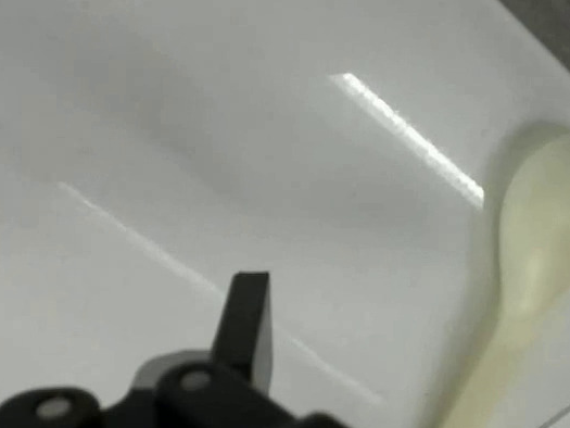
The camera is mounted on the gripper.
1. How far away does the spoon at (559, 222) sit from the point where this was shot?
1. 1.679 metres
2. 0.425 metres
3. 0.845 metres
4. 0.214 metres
4. 0.214 metres
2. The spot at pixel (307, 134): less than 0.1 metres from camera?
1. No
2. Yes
1. No
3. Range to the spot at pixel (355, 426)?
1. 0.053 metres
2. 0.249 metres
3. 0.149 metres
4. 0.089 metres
2. 0.249 metres
